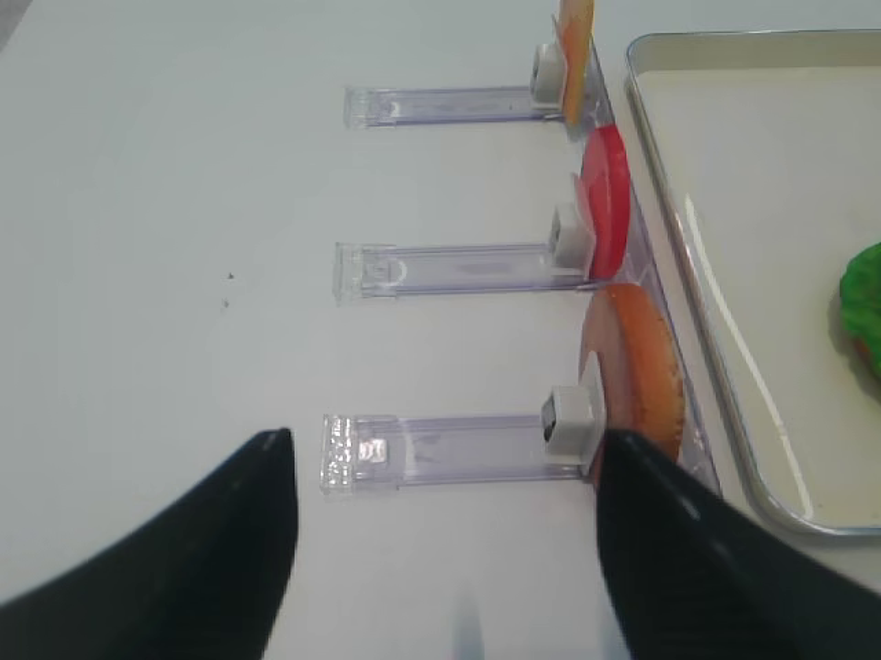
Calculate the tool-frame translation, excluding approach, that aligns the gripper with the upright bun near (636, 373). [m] 0.073m to the right; 0.048m down
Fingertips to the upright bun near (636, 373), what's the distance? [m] 0.150m
